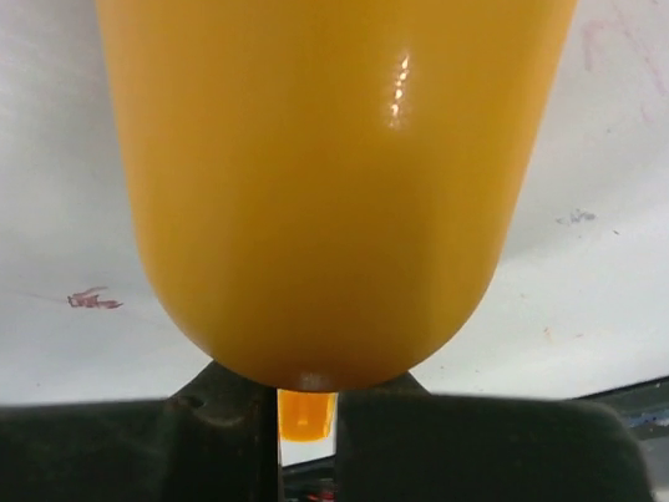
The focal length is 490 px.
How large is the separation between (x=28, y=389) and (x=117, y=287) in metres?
0.118

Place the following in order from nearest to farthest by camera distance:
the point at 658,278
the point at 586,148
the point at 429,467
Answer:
the point at 429,467, the point at 586,148, the point at 658,278

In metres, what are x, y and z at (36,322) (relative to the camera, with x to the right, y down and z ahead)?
(-0.097, 0.023, 0.159)

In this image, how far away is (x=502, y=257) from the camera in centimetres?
13.3

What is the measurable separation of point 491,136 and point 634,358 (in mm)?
188

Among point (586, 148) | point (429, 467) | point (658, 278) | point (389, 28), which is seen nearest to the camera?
point (429, 467)

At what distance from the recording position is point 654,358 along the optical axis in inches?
8.21

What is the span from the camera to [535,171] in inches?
4.05

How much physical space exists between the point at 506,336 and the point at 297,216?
0.464 feet

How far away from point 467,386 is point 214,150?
8.00 inches

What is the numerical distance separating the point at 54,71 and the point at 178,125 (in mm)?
33

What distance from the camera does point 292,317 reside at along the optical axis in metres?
0.073

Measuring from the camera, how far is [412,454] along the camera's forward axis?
0.031 metres

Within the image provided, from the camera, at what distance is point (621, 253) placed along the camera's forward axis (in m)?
0.133

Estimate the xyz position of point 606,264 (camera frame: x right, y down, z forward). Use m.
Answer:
(0.078, 0.004, 0.138)

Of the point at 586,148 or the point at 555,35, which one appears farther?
the point at 586,148

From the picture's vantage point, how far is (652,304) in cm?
16.2

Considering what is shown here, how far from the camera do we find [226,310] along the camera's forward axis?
75 millimetres

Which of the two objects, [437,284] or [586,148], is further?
[586,148]

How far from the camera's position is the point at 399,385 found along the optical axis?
83 mm

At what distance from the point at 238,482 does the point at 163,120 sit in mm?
45

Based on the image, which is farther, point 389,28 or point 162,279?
point 162,279

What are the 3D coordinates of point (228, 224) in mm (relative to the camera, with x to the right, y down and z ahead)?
(-14, -4, 67)
